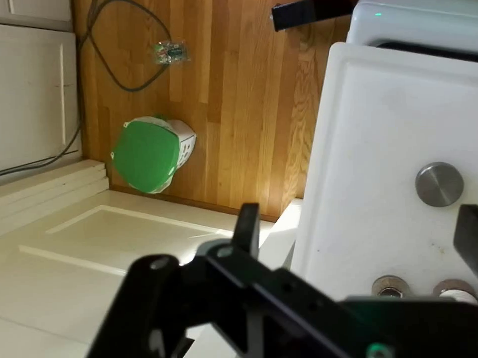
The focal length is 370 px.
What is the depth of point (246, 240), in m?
0.13
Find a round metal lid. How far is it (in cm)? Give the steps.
Location: (440, 184)
Opposite edges: (415, 184), (463, 184)
Span in pixels = 463 - 415 = 48 px
Physical span ≈ 4.5 cm
Distance from the camera = focal length × physical span / span in pixels = 370 × 4.5 / 48 = 34.7 cm
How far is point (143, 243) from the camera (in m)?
1.30
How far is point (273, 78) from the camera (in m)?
1.35
